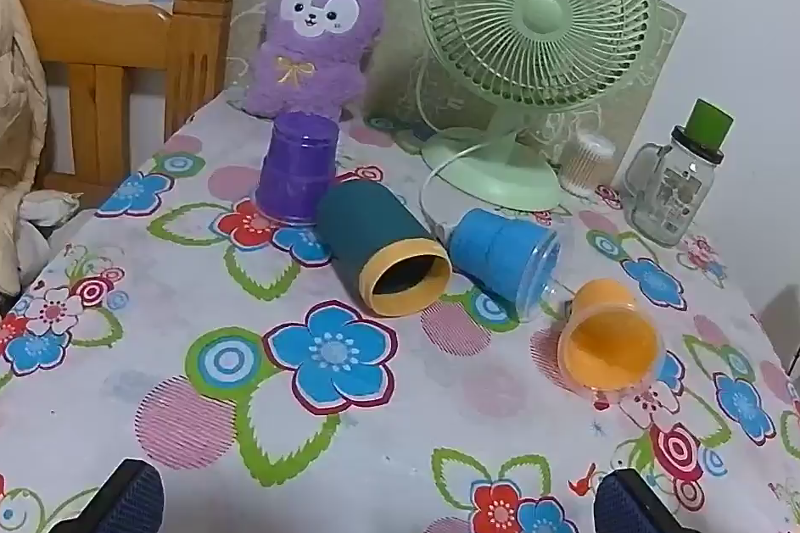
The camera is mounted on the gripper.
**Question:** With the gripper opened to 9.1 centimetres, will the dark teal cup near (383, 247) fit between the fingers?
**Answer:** Yes.

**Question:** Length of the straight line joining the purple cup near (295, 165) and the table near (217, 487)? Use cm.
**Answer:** Roughly 25.2 centimetres.

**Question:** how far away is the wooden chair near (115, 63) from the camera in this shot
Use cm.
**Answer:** Roughly 58.3 centimetres.

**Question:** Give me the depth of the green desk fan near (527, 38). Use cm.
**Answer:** Roughly 39.3 centimetres.

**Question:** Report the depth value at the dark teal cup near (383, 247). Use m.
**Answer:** Roughly 0.340 metres.

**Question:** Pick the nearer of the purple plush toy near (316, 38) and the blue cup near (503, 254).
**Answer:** The blue cup.

